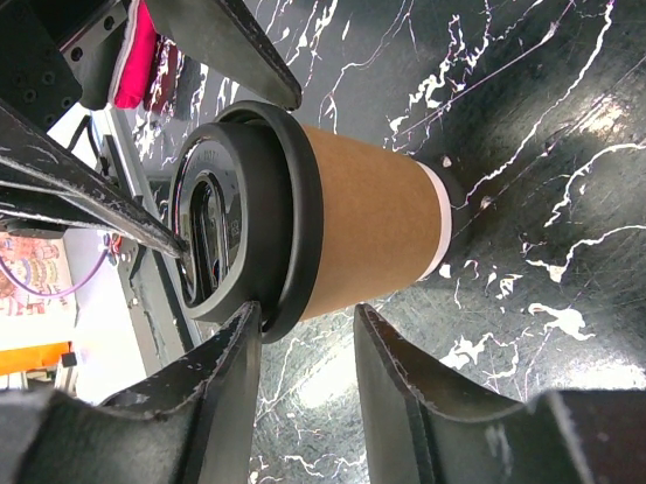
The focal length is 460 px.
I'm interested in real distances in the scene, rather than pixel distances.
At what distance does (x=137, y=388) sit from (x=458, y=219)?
15.9cm

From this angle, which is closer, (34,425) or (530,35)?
(34,425)

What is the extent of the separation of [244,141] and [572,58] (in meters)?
0.120

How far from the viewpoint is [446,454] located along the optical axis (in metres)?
0.050

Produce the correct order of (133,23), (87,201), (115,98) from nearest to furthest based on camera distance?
(87,201) → (133,23) → (115,98)

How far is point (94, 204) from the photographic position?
0.144 m

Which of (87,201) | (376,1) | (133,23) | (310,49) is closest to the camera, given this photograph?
(87,201)

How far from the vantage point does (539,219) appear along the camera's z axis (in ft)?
0.577

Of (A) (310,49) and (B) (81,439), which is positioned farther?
(A) (310,49)

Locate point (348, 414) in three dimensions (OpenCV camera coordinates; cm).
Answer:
(1.5, 10.1, 26.5)

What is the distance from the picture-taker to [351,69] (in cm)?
25.2

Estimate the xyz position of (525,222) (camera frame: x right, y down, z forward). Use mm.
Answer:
(79, -8, 180)

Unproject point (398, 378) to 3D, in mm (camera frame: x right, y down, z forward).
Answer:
(14, 26, 85)

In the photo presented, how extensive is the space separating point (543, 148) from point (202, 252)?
134 mm

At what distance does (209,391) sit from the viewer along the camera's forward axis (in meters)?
0.078

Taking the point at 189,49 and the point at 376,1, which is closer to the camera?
the point at 189,49

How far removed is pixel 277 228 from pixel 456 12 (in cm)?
13.4

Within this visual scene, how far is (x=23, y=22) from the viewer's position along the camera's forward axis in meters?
0.153

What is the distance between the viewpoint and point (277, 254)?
5.48 inches

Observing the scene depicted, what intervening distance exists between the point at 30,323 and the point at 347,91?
0.799 m

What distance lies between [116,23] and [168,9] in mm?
33

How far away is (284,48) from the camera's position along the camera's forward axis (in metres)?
0.299

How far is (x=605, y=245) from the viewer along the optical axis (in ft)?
0.519
